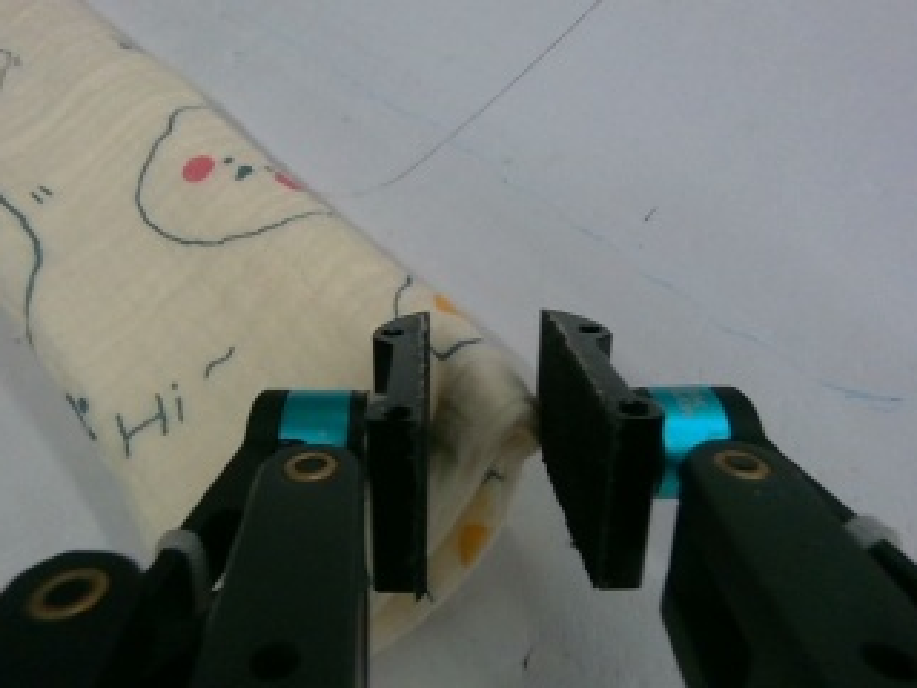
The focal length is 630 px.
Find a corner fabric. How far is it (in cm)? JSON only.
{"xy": [190, 288], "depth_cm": 12.7}
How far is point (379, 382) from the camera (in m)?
0.094
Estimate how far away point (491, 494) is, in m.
0.095
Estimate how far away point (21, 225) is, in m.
0.145
